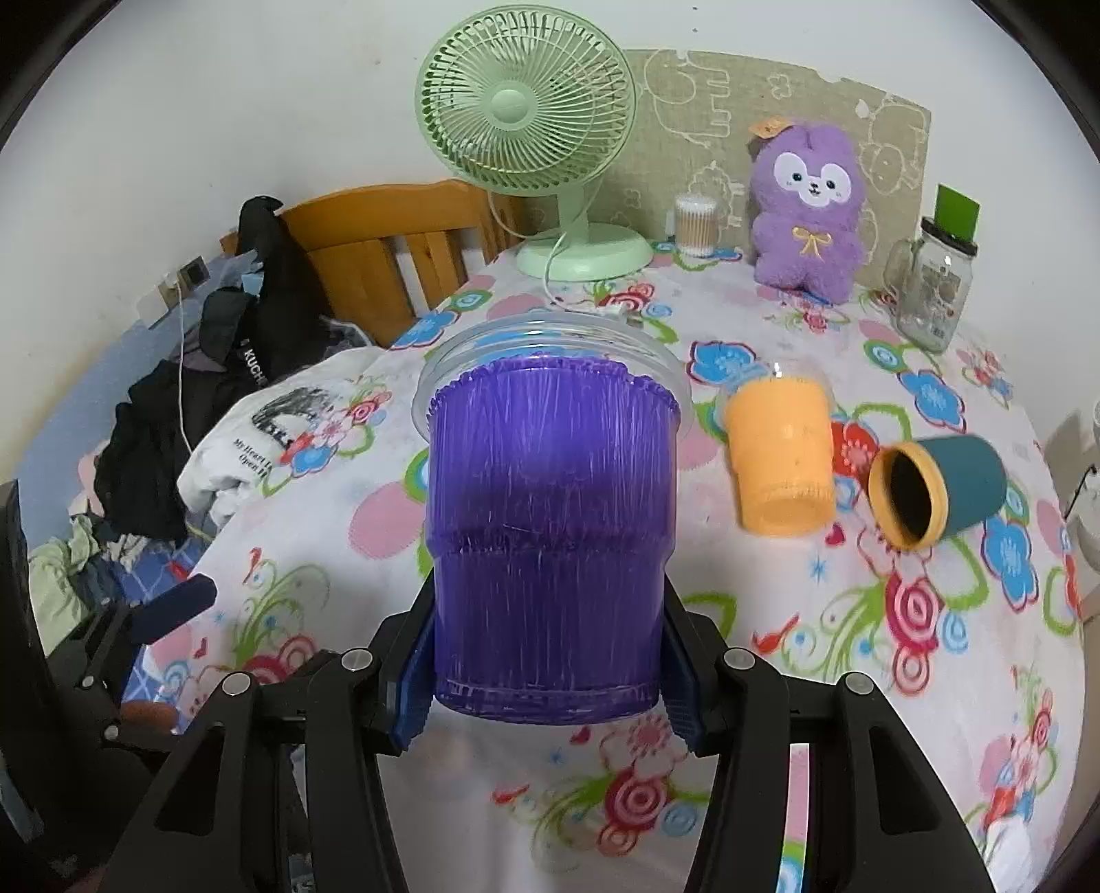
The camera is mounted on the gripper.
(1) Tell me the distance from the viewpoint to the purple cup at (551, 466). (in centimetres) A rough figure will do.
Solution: Approx. 8 cm
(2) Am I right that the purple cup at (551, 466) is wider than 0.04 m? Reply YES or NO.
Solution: YES
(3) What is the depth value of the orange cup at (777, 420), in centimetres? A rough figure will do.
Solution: Approx. 20 cm
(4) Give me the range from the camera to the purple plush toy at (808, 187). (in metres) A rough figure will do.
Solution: Approx. 0.31 m
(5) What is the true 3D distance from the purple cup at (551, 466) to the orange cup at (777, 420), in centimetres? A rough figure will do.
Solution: Approx. 17 cm
